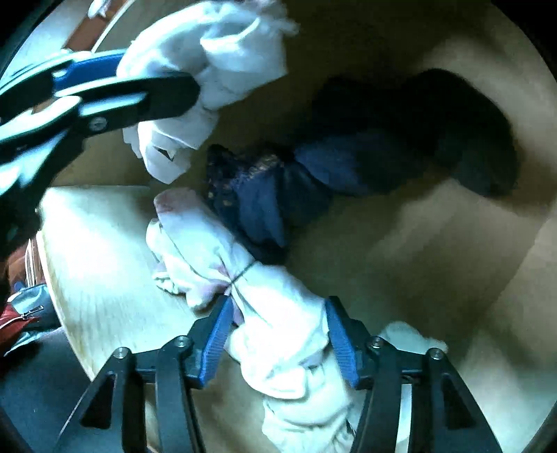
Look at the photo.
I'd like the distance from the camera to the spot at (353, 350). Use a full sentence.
The range from the camera to the spot at (353, 350) is 7.7 cm.
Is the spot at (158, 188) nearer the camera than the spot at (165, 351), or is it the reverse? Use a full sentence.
Depth-wise, of the spot at (158, 188) and the spot at (165, 351), the nearer is the spot at (165, 351).
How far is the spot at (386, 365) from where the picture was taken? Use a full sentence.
The z-distance from the camera to the spot at (386, 365) is 6.2 cm.
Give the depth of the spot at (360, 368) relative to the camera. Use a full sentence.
The z-distance from the camera to the spot at (360, 368) is 6.7 cm.
